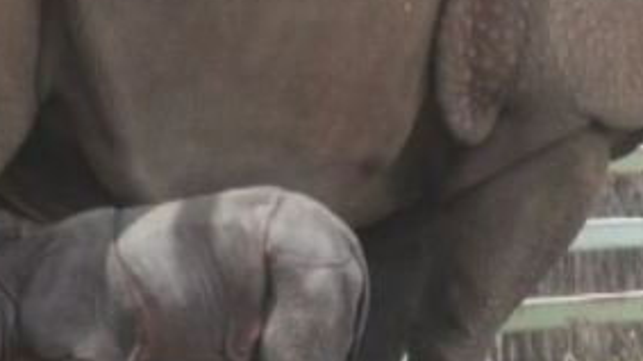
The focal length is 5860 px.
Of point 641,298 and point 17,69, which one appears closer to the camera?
point 17,69

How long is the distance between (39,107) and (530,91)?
1406 millimetres

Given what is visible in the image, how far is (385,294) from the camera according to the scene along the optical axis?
15.5 metres

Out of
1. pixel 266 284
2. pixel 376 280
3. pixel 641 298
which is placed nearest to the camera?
pixel 266 284

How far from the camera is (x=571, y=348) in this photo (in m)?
24.1

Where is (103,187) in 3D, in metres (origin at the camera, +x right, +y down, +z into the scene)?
(-0.52, 0.02, 13.93)

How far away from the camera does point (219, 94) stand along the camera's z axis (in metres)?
13.8

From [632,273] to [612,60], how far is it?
395 inches

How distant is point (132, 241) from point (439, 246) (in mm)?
2032

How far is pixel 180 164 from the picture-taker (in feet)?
45.1

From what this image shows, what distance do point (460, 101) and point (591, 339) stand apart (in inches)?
394

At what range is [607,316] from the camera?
66.8ft

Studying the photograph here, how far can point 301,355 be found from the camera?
12941mm

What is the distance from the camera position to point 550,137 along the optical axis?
14512 mm

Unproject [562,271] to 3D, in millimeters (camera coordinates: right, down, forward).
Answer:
(959, 362, 23309)

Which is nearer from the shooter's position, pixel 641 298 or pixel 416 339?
pixel 416 339

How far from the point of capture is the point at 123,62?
13479mm

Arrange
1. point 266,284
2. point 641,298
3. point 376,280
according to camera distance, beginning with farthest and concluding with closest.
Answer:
1. point 641,298
2. point 376,280
3. point 266,284

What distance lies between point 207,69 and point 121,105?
0.30 meters

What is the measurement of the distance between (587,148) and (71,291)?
2.08m

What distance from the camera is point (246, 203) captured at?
42.9 ft

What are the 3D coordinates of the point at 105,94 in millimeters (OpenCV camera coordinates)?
(-497, -199, 13479)
